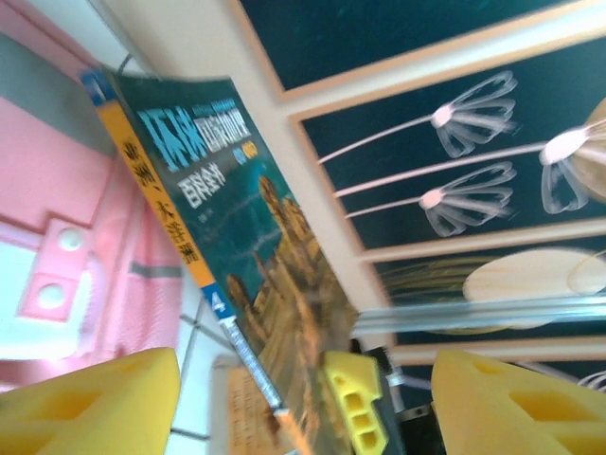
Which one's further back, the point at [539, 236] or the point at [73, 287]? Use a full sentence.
In terms of distance to the camera, between the point at [539, 236] and the point at [73, 287] the larger belongs to the point at [539, 236].
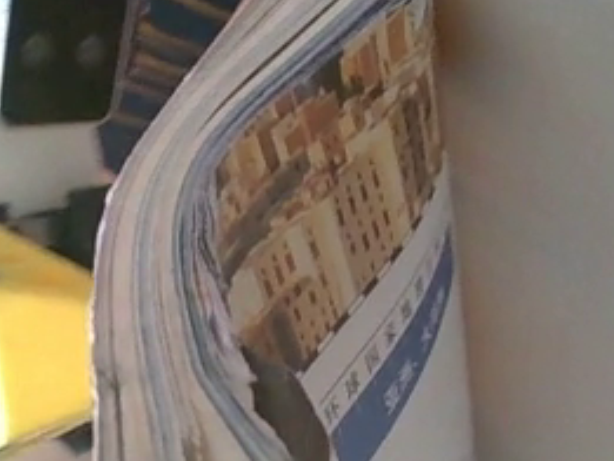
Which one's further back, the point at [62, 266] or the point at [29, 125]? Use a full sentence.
In terms of distance to the camera, between the point at [62, 266] and the point at [29, 125] the larger belongs to the point at [29, 125].
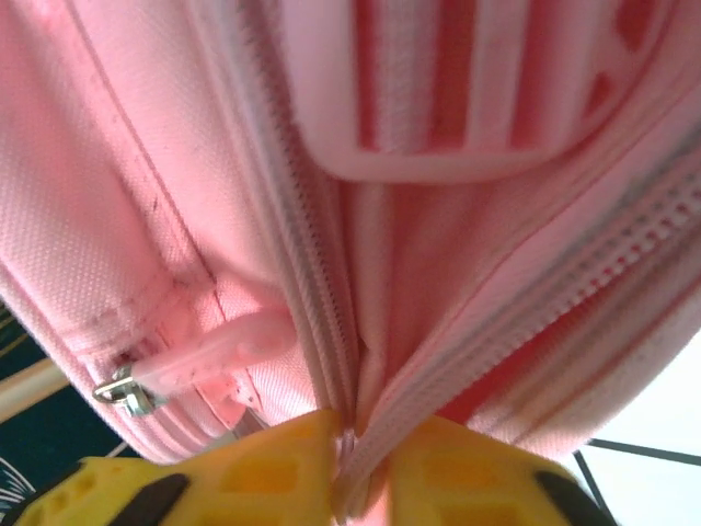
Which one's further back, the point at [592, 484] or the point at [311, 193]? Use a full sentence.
In terms of distance to the camera, between the point at [592, 484] and the point at [311, 193] the larger belongs to the point at [592, 484].
